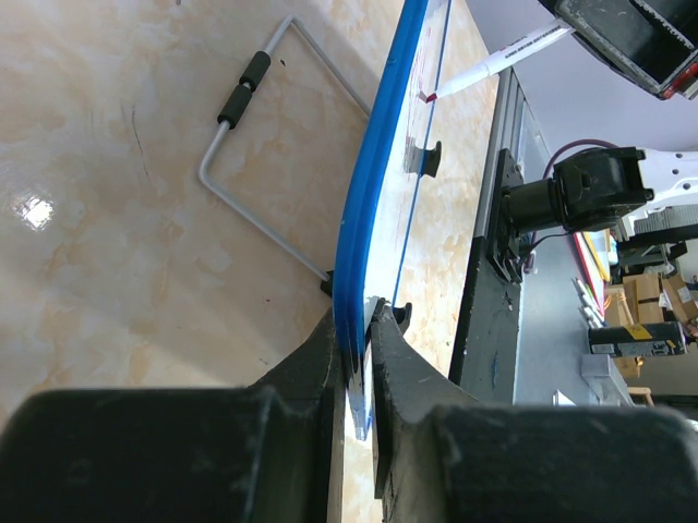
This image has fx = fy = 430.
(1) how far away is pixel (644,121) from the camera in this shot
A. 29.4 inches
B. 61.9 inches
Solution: A.
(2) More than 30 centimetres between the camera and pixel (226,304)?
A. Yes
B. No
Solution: B.
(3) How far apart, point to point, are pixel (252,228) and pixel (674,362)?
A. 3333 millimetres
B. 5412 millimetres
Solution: A.
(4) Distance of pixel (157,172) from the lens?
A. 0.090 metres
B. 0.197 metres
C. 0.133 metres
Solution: B.
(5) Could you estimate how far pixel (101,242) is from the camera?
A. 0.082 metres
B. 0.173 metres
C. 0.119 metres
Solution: B.
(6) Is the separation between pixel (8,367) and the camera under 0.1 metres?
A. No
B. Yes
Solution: A.
